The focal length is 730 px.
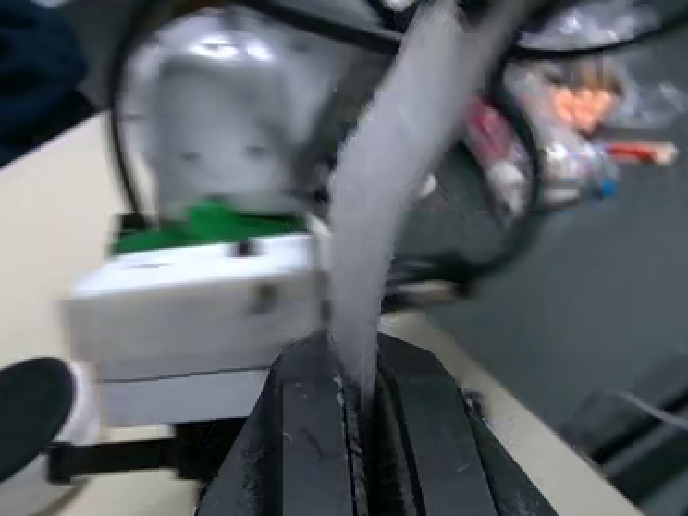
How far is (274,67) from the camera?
215 millimetres

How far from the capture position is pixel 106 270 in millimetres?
153

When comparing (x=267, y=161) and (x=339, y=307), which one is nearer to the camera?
(x=339, y=307)

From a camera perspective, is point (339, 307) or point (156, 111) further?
point (156, 111)

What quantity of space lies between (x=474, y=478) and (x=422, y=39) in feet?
0.20

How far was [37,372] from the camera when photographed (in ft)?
1.09

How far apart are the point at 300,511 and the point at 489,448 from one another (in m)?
0.02

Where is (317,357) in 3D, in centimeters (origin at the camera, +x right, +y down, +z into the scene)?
(-0.3, 1.1, 8.0)

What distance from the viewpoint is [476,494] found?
6.6 centimetres

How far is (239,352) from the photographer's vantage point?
0.470 feet

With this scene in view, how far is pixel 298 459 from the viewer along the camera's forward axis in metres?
0.07

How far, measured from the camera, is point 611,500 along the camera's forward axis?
23.6 centimetres

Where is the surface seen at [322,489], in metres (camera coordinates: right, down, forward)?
(-0.002, 0.021, 0.063)

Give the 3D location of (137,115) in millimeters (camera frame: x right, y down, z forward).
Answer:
(-67, -46, 231)

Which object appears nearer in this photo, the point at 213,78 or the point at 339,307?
the point at 339,307

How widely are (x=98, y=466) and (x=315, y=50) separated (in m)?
0.13

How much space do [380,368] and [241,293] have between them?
63 millimetres

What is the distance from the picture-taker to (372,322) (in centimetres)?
8.4

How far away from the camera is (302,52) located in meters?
0.22

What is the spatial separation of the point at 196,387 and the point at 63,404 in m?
0.19

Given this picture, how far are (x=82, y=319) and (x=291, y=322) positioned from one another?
43 mm
